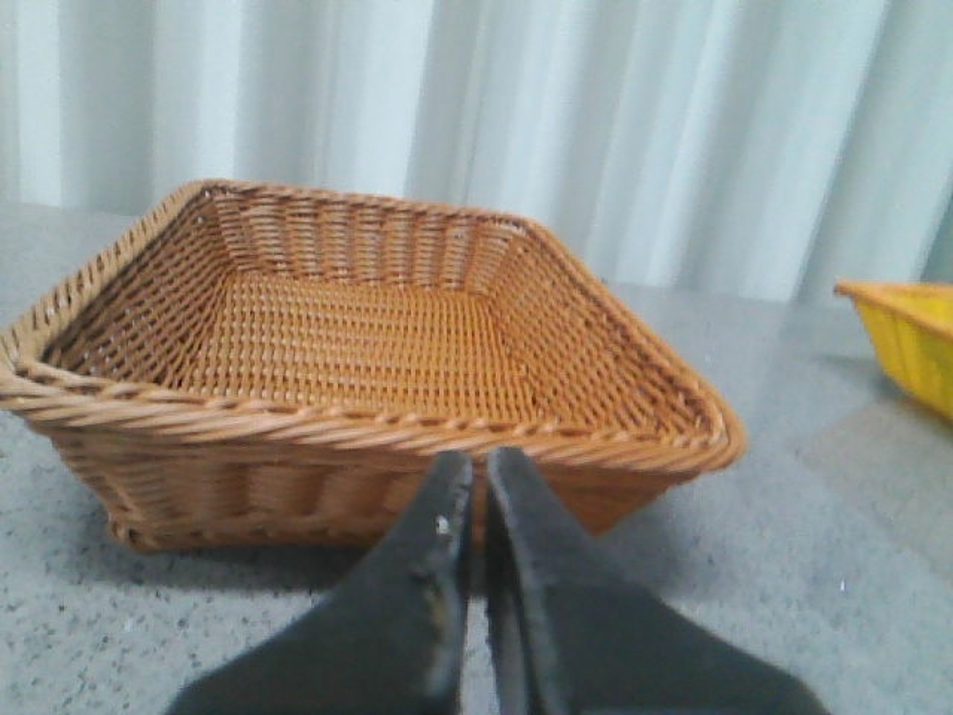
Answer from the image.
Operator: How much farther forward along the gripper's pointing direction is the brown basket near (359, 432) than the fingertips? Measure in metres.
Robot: 0.083 m.
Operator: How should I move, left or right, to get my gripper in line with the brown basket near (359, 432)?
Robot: Left.
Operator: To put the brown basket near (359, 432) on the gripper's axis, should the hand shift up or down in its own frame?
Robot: Down.
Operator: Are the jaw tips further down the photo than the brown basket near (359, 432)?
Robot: Yes.
